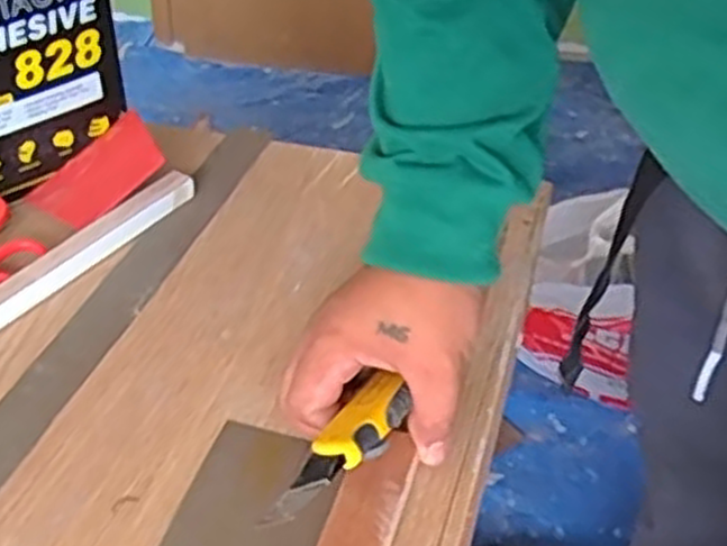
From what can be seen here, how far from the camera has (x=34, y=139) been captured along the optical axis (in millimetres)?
645

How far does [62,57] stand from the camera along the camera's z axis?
62.8 cm

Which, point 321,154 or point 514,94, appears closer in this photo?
point 514,94

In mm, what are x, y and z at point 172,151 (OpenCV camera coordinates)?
(-163, -104, 728)

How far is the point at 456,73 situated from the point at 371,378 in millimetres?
162

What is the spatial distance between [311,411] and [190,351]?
127 mm

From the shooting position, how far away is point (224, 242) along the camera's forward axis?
634 mm

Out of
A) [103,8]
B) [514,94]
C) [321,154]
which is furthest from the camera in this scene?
[321,154]

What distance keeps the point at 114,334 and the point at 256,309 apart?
9.6 cm

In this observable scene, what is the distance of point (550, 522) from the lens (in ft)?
3.950

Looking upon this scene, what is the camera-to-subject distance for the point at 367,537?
42.8cm

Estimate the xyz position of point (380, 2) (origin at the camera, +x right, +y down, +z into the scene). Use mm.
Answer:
(6, -131, 429)

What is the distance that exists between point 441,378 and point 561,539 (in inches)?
32.14

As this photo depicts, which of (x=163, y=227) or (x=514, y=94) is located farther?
(x=163, y=227)

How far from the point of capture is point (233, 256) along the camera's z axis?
62.1 centimetres

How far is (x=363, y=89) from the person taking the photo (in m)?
2.058

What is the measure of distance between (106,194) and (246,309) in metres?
0.154

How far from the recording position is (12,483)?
462 millimetres

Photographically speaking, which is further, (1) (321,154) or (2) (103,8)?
(1) (321,154)

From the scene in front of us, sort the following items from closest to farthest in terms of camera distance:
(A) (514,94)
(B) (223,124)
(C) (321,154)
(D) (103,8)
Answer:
(A) (514,94) → (D) (103,8) → (C) (321,154) → (B) (223,124)

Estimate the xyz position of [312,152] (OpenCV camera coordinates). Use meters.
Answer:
(-0.044, -0.099, 0.720)

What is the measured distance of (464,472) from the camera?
1.601 ft

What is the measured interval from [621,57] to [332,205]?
35.0 cm
